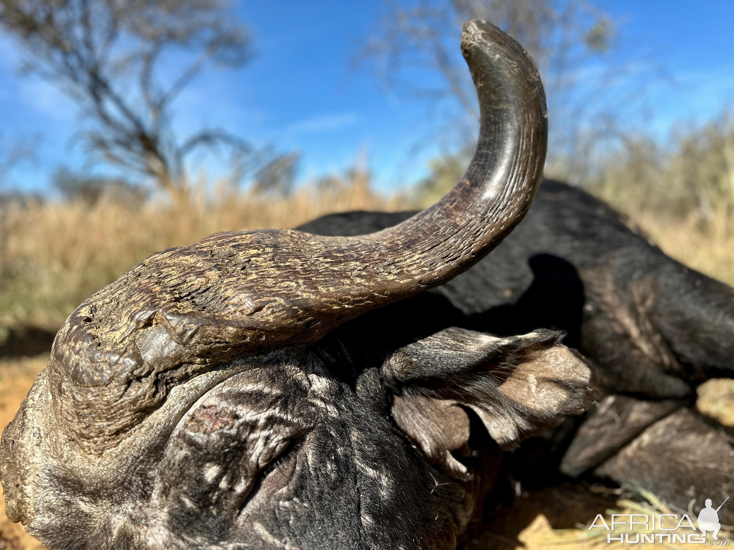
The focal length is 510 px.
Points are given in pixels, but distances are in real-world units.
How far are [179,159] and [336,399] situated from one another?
20440 millimetres

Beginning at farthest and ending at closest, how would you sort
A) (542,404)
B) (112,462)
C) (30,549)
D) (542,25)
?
(542,25)
(30,549)
(542,404)
(112,462)

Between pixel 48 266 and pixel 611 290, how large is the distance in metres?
7.57

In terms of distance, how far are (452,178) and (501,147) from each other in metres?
12.3

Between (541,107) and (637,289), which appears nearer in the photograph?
(541,107)

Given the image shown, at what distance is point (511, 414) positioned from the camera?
163cm

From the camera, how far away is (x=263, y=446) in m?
1.26

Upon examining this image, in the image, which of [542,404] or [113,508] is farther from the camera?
[542,404]

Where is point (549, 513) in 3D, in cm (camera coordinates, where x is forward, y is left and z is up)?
(257, -93, -121)

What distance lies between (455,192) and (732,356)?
1.70m

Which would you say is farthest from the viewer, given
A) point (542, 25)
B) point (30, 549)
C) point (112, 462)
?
point (542, 25)

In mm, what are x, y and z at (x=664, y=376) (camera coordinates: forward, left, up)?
(2510, -1479, -506)

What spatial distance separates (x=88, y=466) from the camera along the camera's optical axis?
126cm

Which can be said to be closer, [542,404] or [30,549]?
[542,404]

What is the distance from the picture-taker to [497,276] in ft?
8.20

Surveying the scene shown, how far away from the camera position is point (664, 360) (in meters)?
2.47

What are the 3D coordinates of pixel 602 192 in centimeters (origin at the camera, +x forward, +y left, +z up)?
(1215, -565, 199)

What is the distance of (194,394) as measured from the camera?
1250mm

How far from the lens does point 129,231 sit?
746cm

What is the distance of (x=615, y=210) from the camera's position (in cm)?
338

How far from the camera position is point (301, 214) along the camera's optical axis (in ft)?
23.8

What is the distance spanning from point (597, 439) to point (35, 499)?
2.39 metres

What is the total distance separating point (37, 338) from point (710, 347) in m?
6.50
